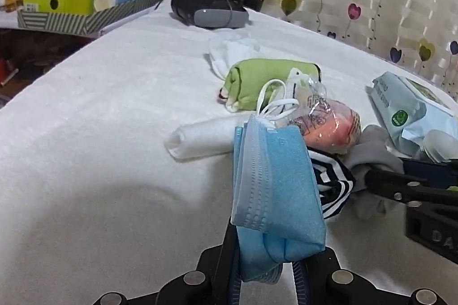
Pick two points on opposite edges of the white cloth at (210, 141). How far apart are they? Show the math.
True size ~ 2.7 cm
Edge pixels: (206, 120), (213, 155)
Apparent size = sqrt((213 - 206)**2 + (155 - 120)**2) = 36 px
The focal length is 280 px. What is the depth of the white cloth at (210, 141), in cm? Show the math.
Distance from the camera = focal length * true size / apparent size = 280 * 2.7 / 36 = 21.0 cm
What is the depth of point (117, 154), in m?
0.198
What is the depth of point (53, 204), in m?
0.148
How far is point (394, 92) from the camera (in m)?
0.343
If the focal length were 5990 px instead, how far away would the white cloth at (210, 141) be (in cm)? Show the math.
Distance from the camera = focal length * true size / apparent size = 5990 * 2.7 / 36 = 449.3 cm
